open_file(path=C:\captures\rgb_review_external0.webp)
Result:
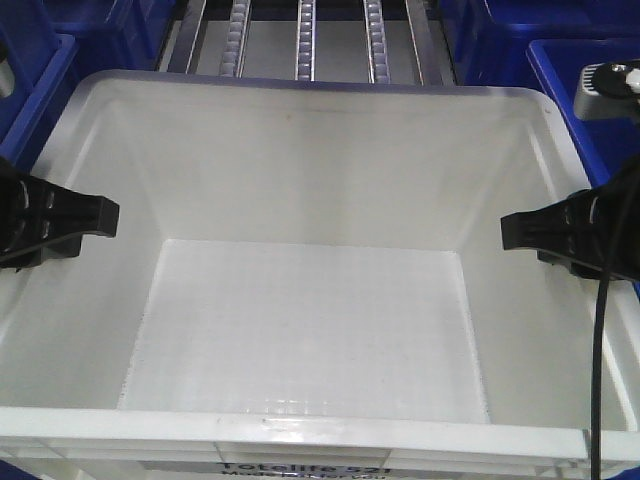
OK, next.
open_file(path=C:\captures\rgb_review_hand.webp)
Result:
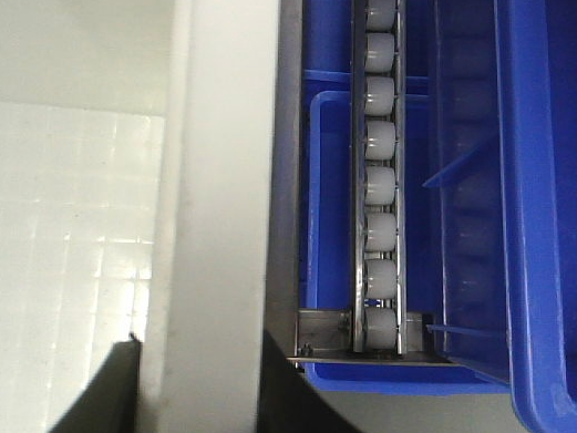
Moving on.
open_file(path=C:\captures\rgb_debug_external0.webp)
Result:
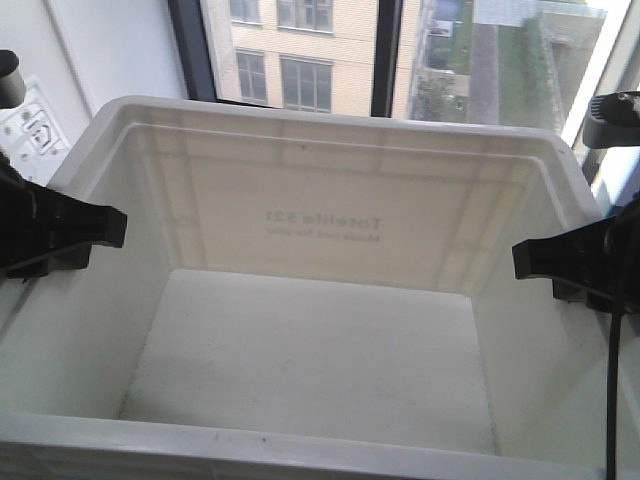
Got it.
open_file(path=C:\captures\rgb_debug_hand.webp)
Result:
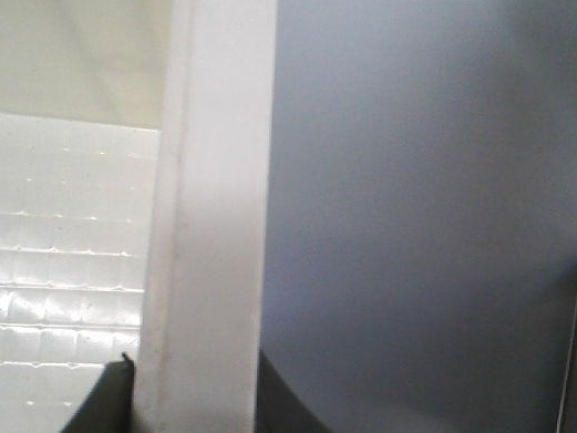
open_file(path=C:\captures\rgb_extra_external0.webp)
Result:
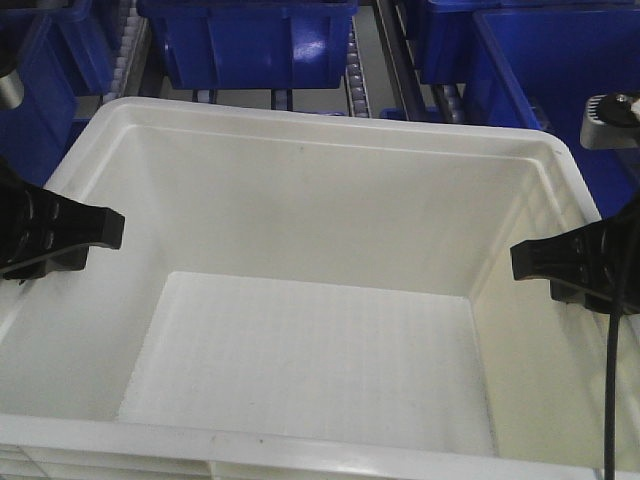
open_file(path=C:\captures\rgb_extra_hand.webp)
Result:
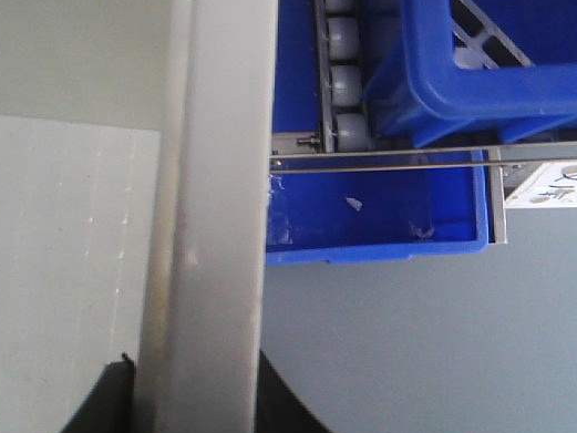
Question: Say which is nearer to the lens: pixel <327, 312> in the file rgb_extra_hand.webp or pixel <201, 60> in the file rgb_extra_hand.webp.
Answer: pixel <201, 60> in the file rgb_extra_hand.webp

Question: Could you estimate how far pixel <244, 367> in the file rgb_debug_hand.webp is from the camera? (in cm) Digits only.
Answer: 8.5

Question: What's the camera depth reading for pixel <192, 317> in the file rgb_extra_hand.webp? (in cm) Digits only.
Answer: 7.8

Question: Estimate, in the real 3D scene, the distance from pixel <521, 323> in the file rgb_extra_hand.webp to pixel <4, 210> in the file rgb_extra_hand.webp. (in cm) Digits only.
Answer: 88.6

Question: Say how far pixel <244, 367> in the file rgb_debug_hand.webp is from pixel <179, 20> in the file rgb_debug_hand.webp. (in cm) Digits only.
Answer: 5.8

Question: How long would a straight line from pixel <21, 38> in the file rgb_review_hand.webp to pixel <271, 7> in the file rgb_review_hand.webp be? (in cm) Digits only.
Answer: 20.0

